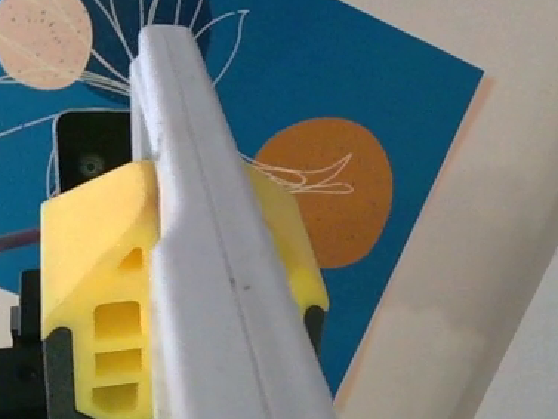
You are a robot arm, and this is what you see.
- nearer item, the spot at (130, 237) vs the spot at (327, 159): The spot at (130, 237)
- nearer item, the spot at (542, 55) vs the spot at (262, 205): The spot at (262, 205)
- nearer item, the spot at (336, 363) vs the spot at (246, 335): The spot at (246, 335)
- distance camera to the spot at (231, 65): 23.9 inches
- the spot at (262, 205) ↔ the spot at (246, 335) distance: 2.3 inches
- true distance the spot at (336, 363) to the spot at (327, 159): 9.0 inches
